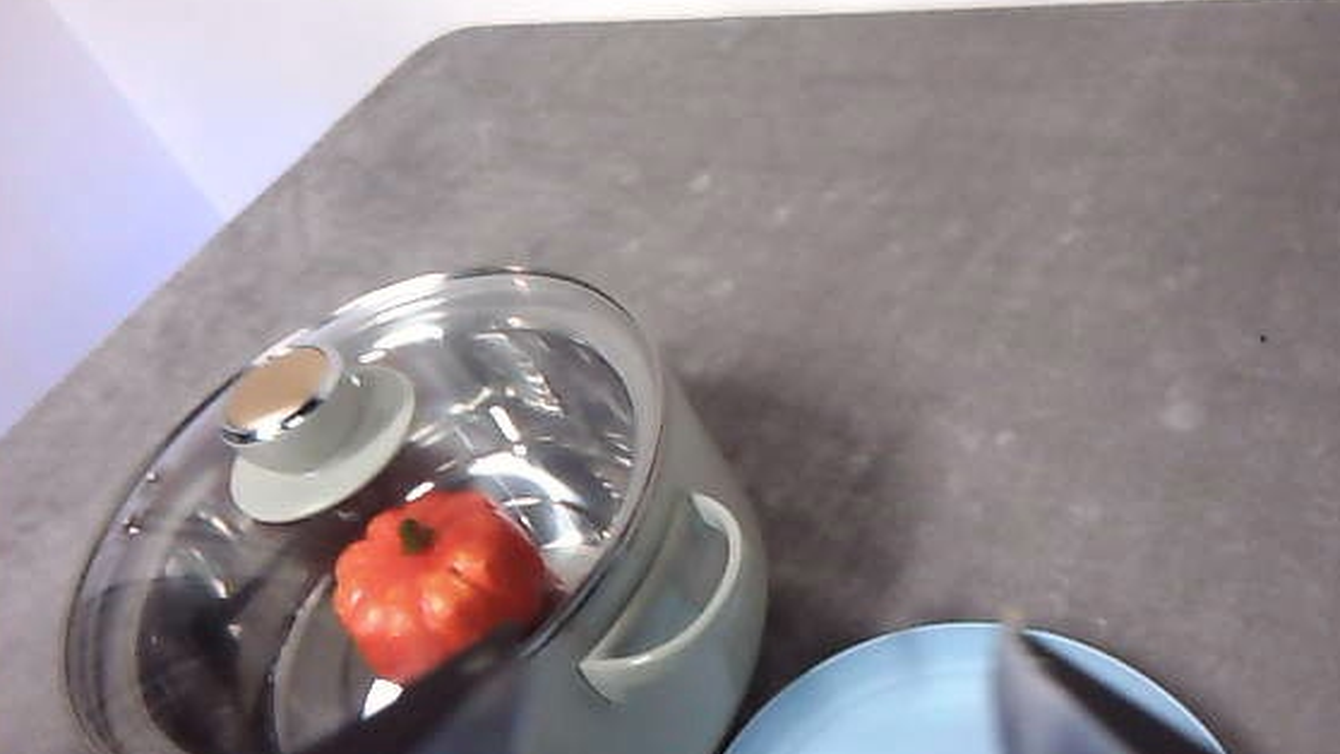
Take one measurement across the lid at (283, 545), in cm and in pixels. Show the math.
Physical size ≈ 23.2 cm
Edge pixels: (66, 648), (659, 370)
Apparent size = √((659 - 66)² + (648 - 370)²) = 655 px
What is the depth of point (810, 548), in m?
0.488
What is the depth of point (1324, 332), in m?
0.478
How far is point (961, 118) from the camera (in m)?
0.665
